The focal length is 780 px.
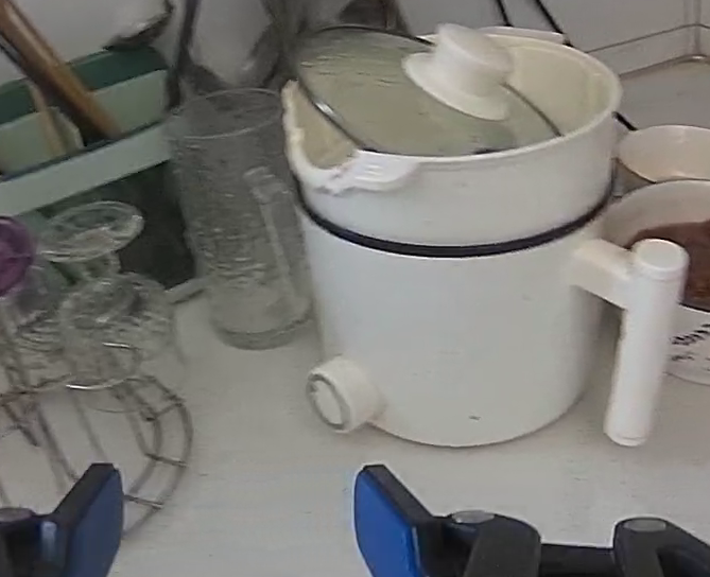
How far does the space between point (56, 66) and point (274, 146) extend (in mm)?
170

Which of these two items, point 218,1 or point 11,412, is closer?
point 11,412

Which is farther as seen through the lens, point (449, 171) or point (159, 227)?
point (159, 227)

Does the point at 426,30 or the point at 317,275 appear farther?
the point at 426,30

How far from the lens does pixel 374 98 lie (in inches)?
13.81

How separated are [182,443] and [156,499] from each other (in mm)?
43

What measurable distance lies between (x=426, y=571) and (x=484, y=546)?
10mm

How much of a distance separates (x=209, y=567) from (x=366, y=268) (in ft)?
0.542

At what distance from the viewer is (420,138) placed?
1.103 ft

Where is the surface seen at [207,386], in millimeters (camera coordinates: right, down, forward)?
(-91, 61, 481)

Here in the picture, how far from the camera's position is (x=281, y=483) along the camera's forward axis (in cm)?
41.0

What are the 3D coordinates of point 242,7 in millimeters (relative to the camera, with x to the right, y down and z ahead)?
(-80, -211, 558)

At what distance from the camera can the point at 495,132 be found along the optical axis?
1.177ft

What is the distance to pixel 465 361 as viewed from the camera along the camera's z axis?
0.380 m

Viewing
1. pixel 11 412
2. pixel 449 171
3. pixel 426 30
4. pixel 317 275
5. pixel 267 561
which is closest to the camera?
pixel 449 171

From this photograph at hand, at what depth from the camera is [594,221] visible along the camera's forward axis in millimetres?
357

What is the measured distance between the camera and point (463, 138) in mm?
346

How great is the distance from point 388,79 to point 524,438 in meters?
0.204

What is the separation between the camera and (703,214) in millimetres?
489

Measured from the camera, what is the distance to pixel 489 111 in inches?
14.51

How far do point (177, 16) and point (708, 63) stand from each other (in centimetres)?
67.2

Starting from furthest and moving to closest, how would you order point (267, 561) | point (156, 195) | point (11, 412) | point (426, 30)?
point (426, 30) → point (156, 195) → point (11, 412) → point (267, 561)

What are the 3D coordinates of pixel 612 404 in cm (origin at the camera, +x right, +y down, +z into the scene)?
(13.1, 5.8, 37.9)
